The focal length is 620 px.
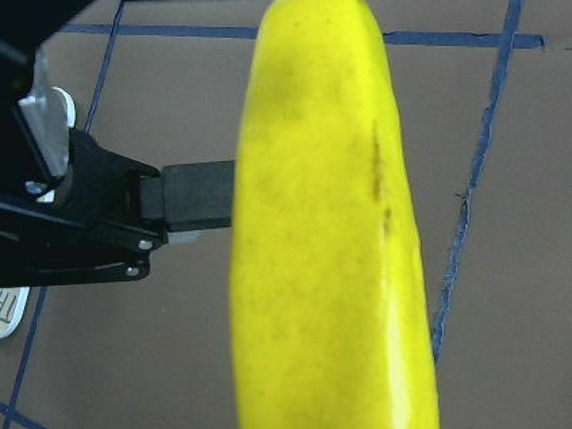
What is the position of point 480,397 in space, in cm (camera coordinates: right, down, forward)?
(12.3, 11.6, 39.2)

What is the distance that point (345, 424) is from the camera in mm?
118

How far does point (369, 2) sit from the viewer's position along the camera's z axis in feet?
1.598

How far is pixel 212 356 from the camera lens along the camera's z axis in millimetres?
506

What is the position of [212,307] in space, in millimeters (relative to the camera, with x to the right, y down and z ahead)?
(-60, 77, 515)

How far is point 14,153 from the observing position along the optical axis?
0.184m

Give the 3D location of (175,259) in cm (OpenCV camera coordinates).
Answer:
(-9.6, 3.9, 54.5)

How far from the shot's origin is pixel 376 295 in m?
0.121

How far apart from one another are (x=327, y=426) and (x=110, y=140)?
0.542 meters

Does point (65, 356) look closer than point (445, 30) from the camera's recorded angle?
No

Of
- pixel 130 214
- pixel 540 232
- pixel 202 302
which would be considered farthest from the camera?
pixel 202 302

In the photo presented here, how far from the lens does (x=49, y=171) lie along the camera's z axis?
19.5cm

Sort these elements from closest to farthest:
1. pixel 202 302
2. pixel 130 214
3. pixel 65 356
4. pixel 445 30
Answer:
pixel 130 214 → pixel 445 30 → pixel 202 302 → pixel 65 356

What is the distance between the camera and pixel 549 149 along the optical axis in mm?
396

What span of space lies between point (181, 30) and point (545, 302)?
0.403 m

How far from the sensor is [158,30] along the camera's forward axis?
1.993 ft

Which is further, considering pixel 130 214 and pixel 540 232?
pixel 540 232

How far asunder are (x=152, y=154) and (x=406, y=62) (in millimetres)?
252

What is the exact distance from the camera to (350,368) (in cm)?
12.0

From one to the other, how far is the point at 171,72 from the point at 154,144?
7.0 cm

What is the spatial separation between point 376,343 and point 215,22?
1.638 ft

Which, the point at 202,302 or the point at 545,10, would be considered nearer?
the point at 545,10
